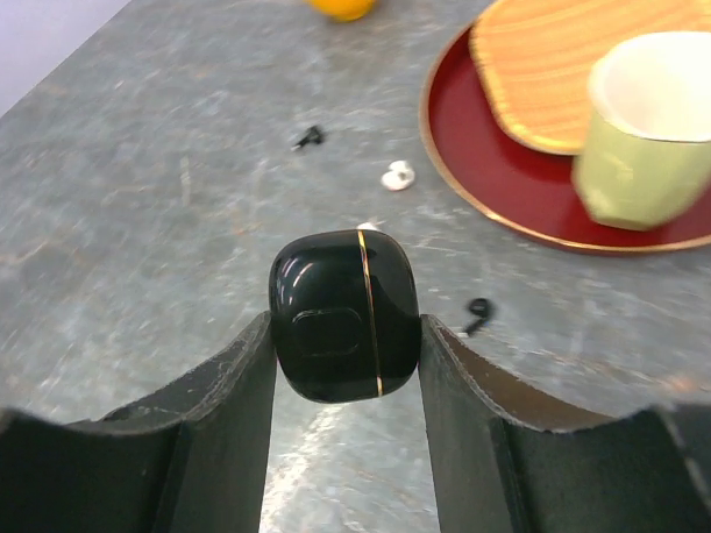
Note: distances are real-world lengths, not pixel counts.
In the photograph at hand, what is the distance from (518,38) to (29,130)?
0.61 metres

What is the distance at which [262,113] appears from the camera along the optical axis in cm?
49.6

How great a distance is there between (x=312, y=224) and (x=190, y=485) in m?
0.35

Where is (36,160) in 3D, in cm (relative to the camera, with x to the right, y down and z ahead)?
(-40.1, -13.4, 56.6)

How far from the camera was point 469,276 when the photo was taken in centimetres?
34.9

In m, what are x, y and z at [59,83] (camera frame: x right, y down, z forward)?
(-0.420, -0.260, 0.638)

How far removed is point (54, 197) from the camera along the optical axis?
0.52 metres

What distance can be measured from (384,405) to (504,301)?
0.12 metres

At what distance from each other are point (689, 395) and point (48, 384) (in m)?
0.50

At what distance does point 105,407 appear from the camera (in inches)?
14.91

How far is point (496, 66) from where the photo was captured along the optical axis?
40.1cm

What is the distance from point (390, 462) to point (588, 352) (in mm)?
152

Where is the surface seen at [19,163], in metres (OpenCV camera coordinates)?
(-0.429, -0.131, 0.573)

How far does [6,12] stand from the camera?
2.131ft

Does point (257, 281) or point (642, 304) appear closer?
point (642, 304)

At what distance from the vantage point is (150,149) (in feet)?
1.70

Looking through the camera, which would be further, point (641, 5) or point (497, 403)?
point (641, 5)

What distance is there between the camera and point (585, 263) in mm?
331

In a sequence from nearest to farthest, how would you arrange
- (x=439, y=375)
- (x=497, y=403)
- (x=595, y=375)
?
(x=497, y=403), (x=439, y=375), (x=595, y=375)

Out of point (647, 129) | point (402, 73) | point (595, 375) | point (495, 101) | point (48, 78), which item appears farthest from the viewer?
point (48, 78)

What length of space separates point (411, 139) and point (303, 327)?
1.089 feet

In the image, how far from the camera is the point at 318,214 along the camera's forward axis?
41.3 centimetres

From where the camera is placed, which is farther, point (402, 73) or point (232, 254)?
point (402, 73)
